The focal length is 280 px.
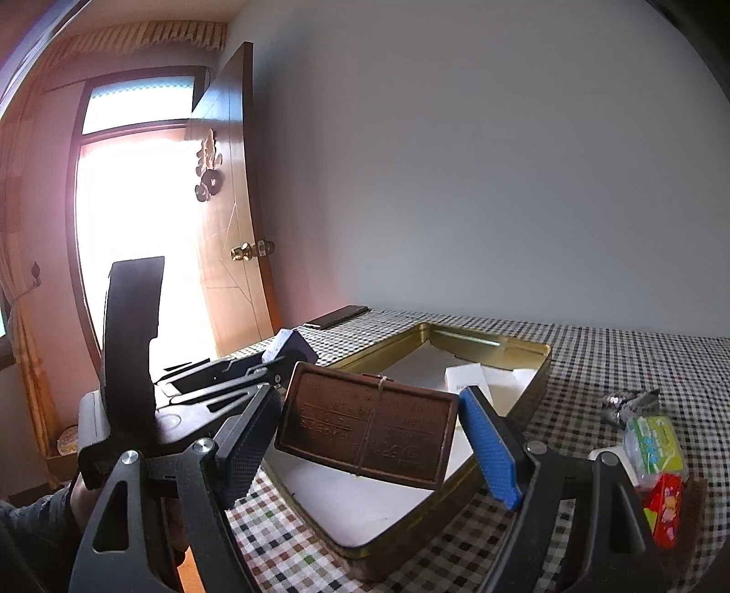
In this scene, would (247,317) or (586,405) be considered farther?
(247,317)

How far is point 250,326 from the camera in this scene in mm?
1058

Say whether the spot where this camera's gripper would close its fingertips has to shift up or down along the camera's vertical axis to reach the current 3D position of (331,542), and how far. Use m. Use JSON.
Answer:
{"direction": "down", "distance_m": 0.073}

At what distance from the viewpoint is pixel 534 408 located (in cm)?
22.8

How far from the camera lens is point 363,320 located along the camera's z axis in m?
0.633

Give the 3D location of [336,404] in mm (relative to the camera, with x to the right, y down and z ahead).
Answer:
(-13, 37, 110)

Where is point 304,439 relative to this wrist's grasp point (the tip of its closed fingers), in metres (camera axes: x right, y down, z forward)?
(-0.027, 0.014, -0.026)

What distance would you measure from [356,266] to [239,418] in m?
0.694

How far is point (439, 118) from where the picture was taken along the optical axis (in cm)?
47.7

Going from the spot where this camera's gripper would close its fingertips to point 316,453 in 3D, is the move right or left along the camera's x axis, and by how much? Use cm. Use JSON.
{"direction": "left", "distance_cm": 2.1}

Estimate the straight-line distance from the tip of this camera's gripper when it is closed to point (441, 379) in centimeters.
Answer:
21.9

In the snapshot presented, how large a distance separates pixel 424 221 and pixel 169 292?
1.504 metres

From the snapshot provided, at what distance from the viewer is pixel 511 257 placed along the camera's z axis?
481mm

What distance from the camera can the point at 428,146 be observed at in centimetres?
51.9

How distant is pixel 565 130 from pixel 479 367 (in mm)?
449

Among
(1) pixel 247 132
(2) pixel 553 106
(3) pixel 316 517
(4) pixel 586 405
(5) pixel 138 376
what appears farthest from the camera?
(1) pixel 247 132

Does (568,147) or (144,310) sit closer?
(144,310)

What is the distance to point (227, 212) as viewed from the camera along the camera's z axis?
945 mm

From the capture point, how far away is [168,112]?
1.016 m

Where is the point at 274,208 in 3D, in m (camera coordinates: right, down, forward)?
(-0.350, -0.393, 0.950)

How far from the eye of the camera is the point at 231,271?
41.00 inches

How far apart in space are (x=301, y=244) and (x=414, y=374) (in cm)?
69.4

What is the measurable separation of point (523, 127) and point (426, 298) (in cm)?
43.5

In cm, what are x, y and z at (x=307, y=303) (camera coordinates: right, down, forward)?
(-21.1, -3.7, 96.0)

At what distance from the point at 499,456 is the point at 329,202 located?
2.610 ft

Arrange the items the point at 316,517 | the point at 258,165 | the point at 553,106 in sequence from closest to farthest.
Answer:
1. the point at 316,517
2. the point at 553,106
3. the point at 258,165

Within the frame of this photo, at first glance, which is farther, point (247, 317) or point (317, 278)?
point (247, 317)
